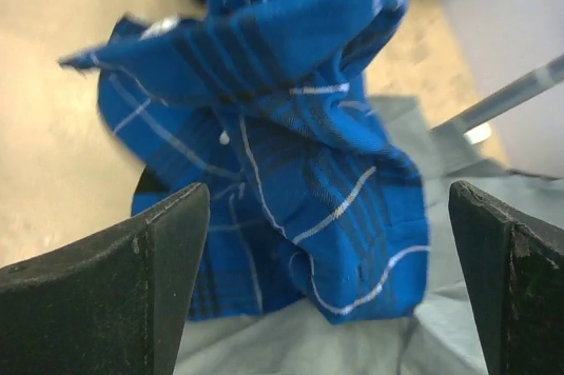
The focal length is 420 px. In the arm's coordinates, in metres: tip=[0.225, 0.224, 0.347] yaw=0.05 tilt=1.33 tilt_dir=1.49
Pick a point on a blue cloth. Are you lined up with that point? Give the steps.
Blue cloth: pixel (318, 213)
Where the gripper would land if it went straight down: (179, 272)
Error right in the image ≈ 0.015 m
Error up in the image ≈ 0.001 m
Image right, in the arm's axes = (cos(yaw), sin(yaw)) = (cos(0.05), sin(0.05)) = (0.999, 0.050)
Image up, in the arm's axes = (-sin(yaw), cos(yaw)) = (-0.050, 0.999)
Move = error right · image right + error up · image up = 0.015 · (0.999, 0.050) + 0.001 · (-0.050, 0.999) = (0.015, 0.002) m
Target = tip + move = (0.225, 0.224) + (0.015, 0.002) = (0.240, 0.226) m
Distance to move = √(0.015² + 0.002²) = 0.015 m
Lined up (within 0.02 m)? 0.015 < 0.02, so yes
